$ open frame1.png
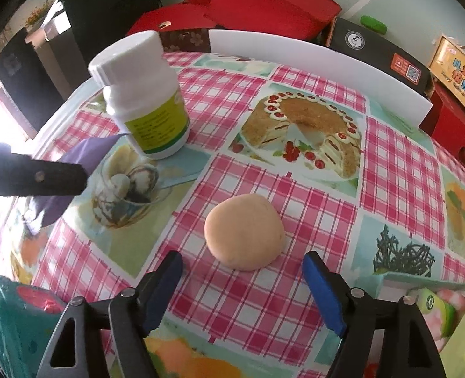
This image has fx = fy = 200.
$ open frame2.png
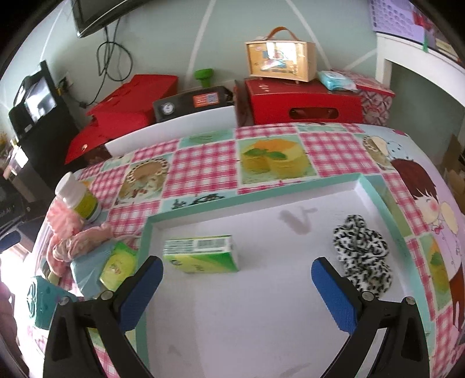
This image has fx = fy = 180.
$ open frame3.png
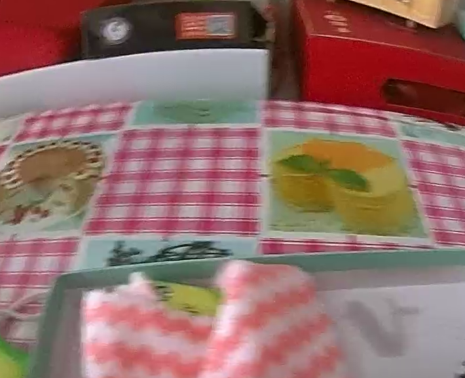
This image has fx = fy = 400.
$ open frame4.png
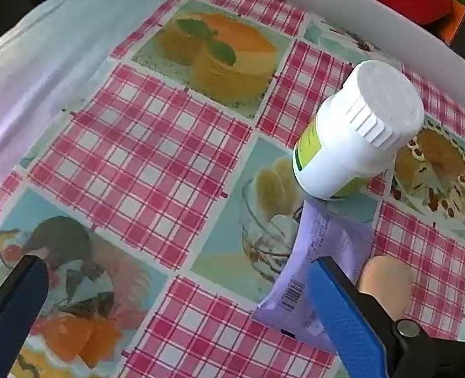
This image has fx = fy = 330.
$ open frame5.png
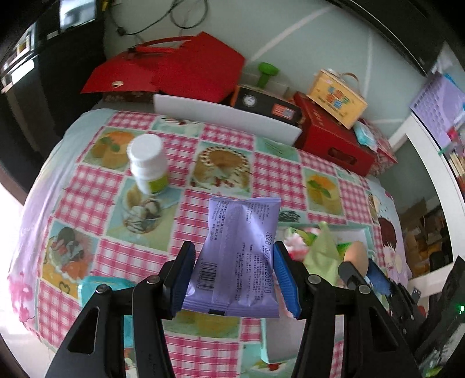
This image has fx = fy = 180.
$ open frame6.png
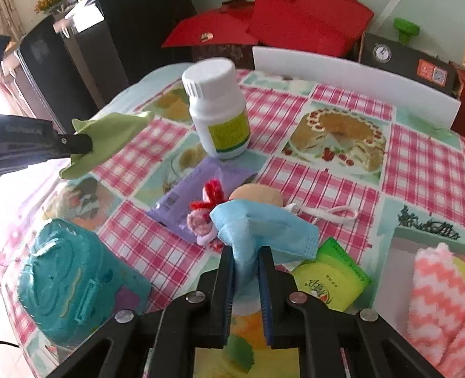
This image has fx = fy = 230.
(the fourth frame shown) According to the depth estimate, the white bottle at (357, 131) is 7 inches from the camera.
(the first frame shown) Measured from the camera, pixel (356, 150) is 6 inches away.
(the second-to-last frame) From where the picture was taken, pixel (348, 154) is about 20 inches away.
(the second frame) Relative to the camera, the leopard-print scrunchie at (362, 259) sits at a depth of 5 inches.
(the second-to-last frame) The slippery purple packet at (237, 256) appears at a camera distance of 4 inches.
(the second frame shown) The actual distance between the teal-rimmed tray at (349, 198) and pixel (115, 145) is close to 23 inches.
